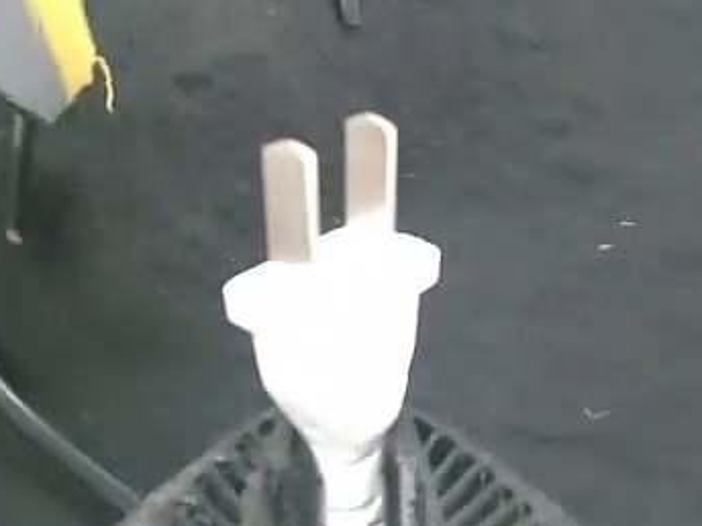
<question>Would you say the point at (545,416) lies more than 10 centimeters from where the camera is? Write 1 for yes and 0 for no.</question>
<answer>1</answer>
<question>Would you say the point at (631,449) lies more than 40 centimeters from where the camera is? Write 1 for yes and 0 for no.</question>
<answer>0</answer>
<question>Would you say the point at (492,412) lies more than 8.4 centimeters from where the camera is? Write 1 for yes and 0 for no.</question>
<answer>1</answer>
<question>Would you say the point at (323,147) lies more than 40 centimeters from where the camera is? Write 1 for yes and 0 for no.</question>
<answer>0</answer>
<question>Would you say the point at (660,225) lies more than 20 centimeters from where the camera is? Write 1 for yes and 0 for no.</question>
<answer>1</answer>
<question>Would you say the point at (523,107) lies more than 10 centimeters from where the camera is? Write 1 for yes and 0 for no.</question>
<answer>1</answer>
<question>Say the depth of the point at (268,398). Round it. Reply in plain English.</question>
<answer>The distance from the camera to the point at (268,398) comes out to 20 centimeters.</answer>
